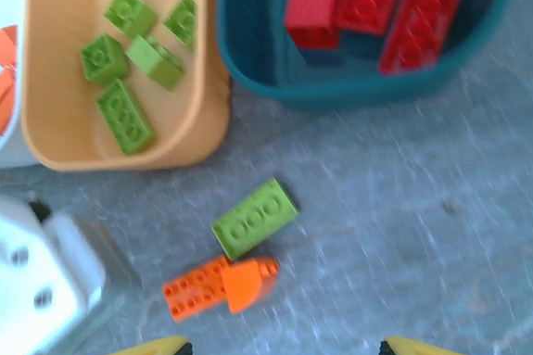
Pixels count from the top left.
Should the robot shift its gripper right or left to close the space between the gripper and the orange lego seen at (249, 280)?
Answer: left
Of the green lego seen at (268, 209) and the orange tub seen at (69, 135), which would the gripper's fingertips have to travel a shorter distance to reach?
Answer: green lego
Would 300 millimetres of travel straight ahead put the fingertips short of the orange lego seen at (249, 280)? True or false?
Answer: false
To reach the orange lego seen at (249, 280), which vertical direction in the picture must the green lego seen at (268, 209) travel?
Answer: down
